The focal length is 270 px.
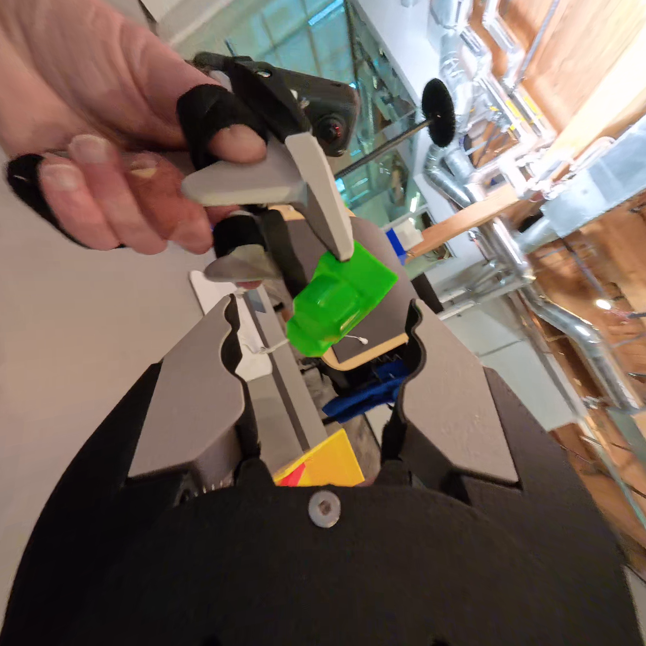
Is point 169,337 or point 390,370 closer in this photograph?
point 169,337

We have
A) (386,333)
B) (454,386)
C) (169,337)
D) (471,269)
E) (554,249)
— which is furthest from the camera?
(471,269)

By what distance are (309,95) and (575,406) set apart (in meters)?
5.286

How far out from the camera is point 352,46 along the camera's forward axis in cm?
465.8

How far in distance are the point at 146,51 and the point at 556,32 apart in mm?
4008

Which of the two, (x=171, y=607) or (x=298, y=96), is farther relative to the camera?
(x=298, y=96)

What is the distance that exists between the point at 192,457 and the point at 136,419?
2.1 centimetres

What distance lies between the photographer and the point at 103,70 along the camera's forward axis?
0.115 meters

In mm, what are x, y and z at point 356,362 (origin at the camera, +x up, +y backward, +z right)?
(-71, -484, 59)

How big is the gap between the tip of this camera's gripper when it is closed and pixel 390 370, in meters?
2.060

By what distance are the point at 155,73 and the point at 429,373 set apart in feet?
0.534

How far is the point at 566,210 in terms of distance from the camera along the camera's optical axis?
2.105 metres

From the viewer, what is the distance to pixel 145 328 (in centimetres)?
34.0

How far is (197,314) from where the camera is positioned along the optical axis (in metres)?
0.455

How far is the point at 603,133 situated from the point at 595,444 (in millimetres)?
3893

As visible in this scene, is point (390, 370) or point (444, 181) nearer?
point (390, 370)

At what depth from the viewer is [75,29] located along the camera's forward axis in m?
0.109

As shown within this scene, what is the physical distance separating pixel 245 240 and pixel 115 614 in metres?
0.169

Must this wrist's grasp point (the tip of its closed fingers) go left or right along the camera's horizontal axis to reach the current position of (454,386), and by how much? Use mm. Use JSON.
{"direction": "right", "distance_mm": 38}

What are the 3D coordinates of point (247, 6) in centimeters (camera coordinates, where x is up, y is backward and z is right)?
(440.9, -377.3, -105.6)

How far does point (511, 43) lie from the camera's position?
242.7cm

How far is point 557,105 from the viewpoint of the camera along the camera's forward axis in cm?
267.1

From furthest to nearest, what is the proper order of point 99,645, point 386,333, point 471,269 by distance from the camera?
point 471,269 → point 386,333 → point 99,645

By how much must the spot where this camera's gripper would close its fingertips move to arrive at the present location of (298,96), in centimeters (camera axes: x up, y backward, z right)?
(13.5, -2.7, -1.7)

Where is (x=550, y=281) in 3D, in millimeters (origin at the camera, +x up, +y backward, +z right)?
(551, -3625, 3040)

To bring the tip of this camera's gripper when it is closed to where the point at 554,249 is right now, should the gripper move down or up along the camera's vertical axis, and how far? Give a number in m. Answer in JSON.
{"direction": "up", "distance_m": 0.911}

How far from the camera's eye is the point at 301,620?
0.038 m
